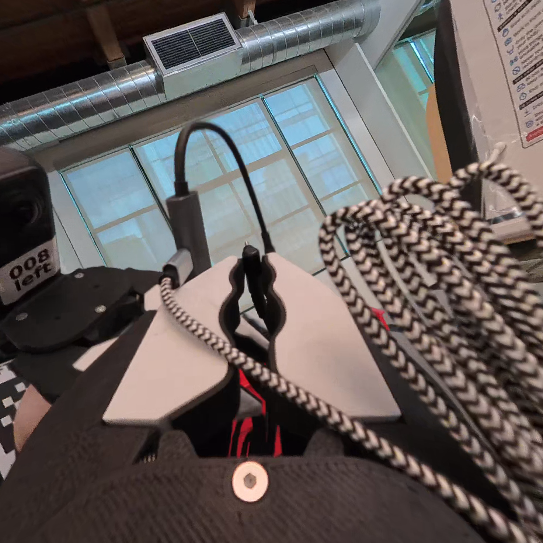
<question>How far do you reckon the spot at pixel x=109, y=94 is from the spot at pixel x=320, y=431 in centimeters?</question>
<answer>The 3D distance between the spot at pixel x=109, y=94 and the spot at pixel x=320, y=431 comes to 287 cm.</answer>
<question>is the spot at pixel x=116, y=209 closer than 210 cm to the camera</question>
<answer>No</answer>
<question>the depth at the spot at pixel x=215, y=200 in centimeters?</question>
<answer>Seen from the camera, the spot at pixel x=215, y=200 lies at a depth of 312 cm.</answer>
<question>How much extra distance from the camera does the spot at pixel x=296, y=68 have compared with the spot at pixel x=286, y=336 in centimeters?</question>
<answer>The spot at pixel x=296, y=68 sits deeper in the scene than the spot at pixel x=286, y=336, by 332 cm.</answer>
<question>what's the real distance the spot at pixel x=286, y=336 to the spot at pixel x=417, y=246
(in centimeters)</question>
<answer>The distance of the spot at pixel x=286, y=336 from the spot at pixel x=417, y=246 is about 4 cm.</answer>
